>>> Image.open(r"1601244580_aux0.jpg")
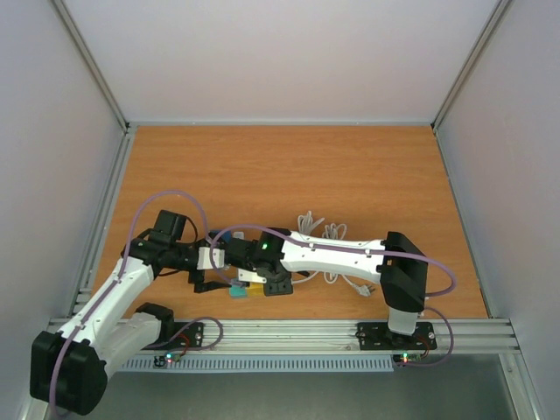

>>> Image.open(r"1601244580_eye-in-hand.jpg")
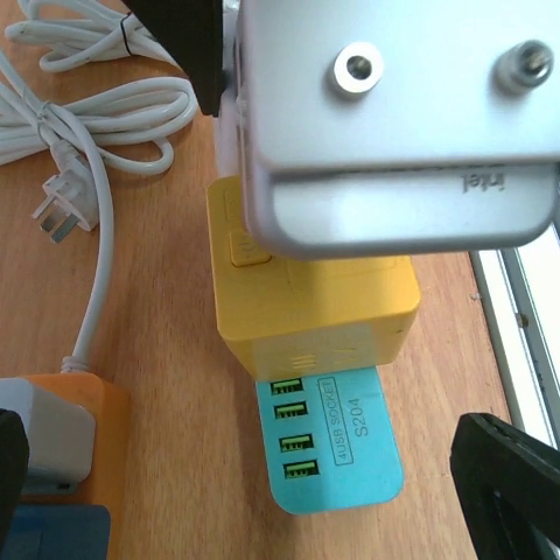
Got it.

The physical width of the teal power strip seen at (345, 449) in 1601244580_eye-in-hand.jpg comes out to 4.8 cm.
